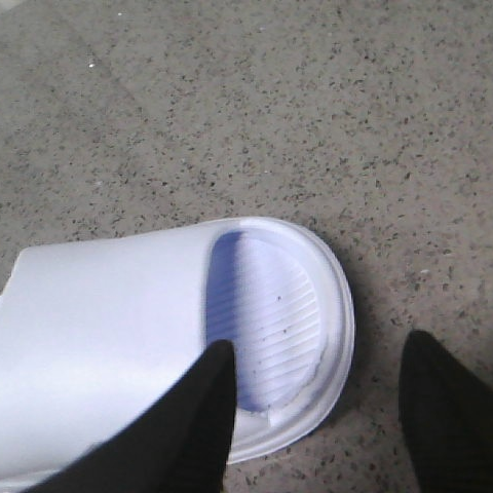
Measured from the fingertips, the slipper seen at (100,323) is 96 mm away.
